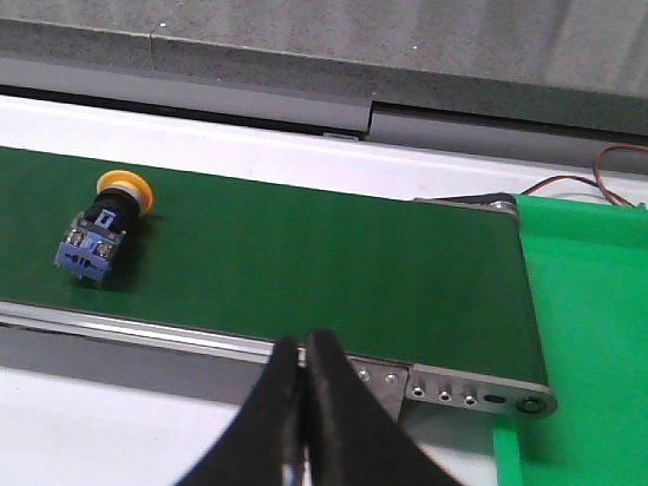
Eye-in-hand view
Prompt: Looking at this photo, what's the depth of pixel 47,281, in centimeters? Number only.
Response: 36.0

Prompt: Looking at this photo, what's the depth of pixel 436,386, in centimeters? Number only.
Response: 34.1

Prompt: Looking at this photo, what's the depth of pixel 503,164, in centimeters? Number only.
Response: 62.1

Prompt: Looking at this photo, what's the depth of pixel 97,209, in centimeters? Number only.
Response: 36.1

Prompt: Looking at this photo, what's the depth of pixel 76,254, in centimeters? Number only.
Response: 34.6

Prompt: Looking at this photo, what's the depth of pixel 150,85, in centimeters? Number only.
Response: 61.4

